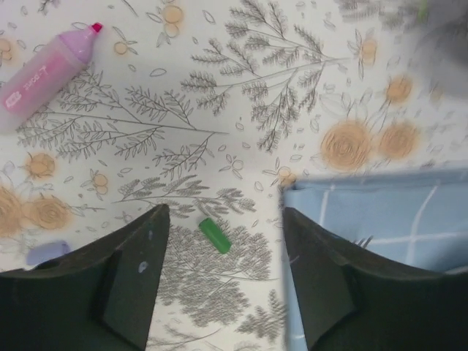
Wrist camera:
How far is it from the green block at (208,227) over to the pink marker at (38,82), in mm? 156 millimetres
